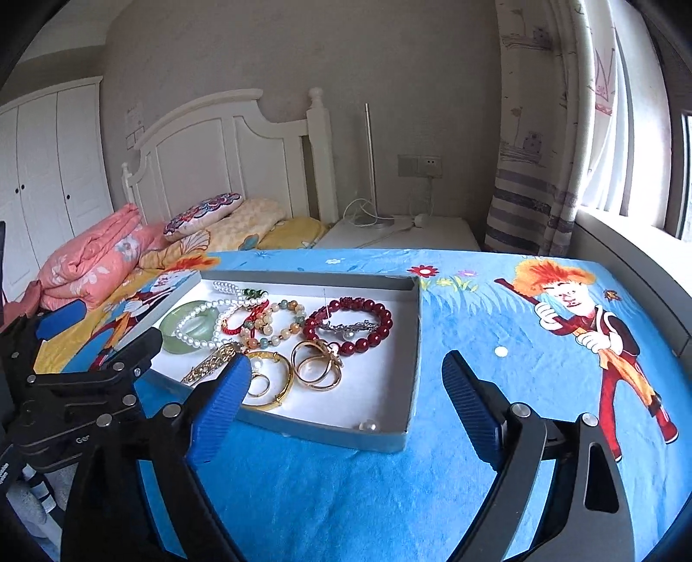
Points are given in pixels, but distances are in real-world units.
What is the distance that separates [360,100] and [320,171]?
0.340 metres

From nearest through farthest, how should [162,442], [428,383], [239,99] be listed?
[162,442], [428,383], [239,99]

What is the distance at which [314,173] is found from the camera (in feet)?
3.416

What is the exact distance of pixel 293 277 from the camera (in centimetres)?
30.0

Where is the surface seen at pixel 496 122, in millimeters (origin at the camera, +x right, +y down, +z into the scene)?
(568, -629, 761)

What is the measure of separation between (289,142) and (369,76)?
42.7 centimetres

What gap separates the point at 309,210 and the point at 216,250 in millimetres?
468

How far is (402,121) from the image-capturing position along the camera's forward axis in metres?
0.869

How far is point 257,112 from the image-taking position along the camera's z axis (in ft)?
3.045

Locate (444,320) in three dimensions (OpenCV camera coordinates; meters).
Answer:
(0.095, 0.034, 0.250)

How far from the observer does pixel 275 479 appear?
0.431ft

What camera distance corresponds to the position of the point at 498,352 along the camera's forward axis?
203 mm

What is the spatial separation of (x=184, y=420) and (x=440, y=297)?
271 millimetres

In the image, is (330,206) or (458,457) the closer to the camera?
(458,457)

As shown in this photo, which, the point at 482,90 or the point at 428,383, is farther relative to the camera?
the point at 482,90

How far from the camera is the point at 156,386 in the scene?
19.2 cm

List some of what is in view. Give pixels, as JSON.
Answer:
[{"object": "loose pearl", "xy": [368, 426]}, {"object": "dark red bead bracelet", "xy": [347, 348]}, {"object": "mixed-stone bead bracelet", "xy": [277, 324]}]

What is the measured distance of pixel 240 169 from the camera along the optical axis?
1086 mm
